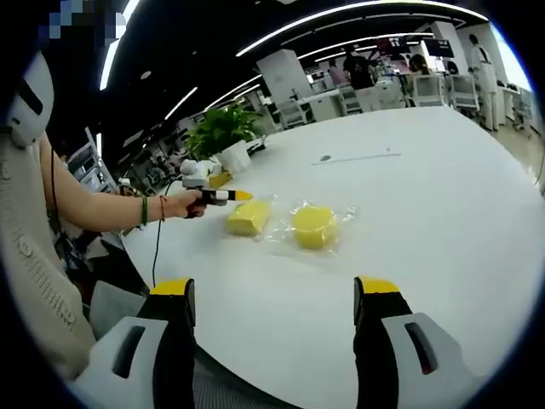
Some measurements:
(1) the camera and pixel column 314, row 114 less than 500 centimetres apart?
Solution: Yep.
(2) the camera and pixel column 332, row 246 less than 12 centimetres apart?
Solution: Nope.
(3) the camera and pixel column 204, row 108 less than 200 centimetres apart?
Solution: Nope.
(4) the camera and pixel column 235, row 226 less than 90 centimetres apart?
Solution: Yep.
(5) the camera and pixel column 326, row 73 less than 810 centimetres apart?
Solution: Yep.
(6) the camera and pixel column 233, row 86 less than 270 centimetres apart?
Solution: Nope.
